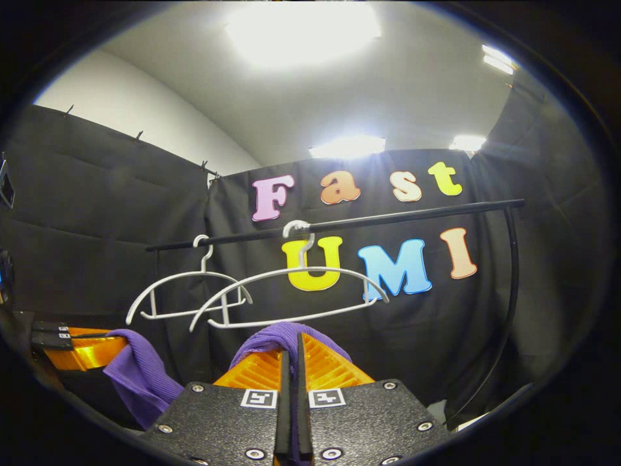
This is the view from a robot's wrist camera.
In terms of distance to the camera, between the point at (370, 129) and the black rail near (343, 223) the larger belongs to the point at (370, 129).
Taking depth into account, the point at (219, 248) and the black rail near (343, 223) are 38.5 inches apart.
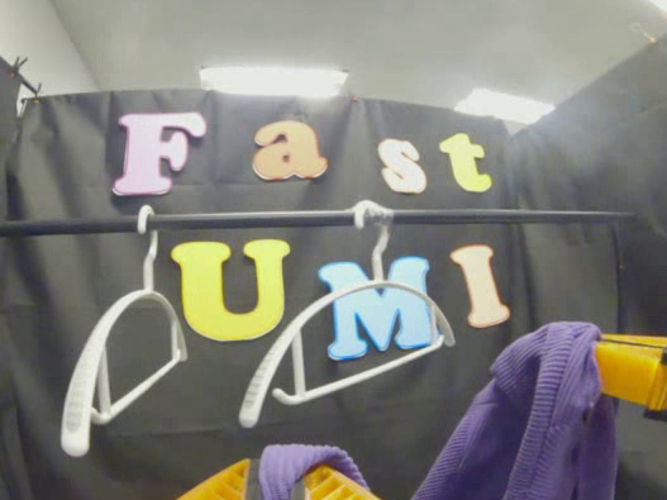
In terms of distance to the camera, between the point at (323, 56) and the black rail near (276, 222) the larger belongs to the point at (323, 56).
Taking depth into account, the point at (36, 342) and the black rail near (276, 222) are 33.3 inches apart.
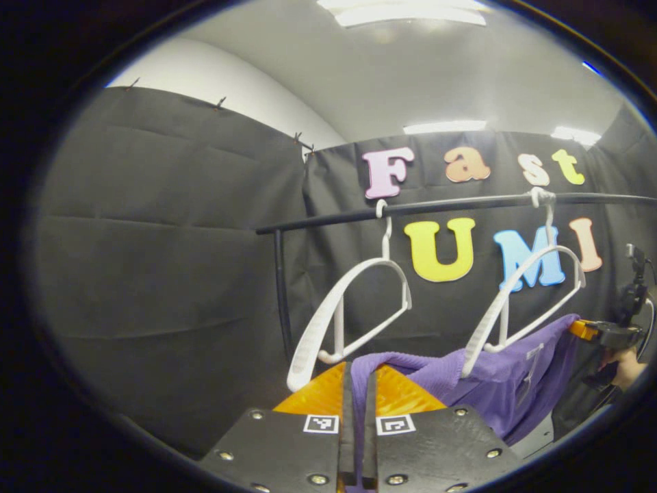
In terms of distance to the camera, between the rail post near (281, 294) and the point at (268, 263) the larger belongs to the point at (268, 263).
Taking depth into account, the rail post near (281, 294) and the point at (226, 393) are 23.9 inches apart.
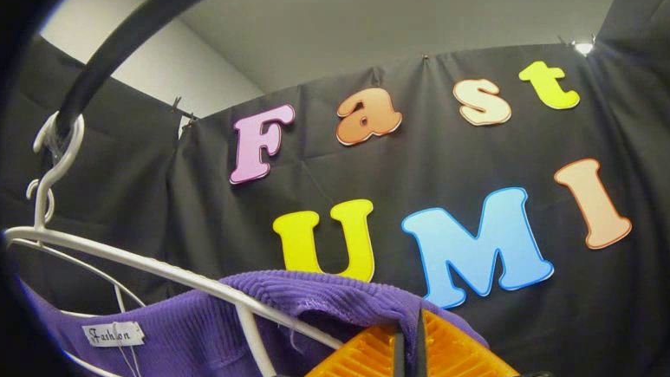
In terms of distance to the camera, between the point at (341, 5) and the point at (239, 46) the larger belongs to the point at (239, 46).
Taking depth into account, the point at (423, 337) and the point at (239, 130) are 43.5 inches apart.
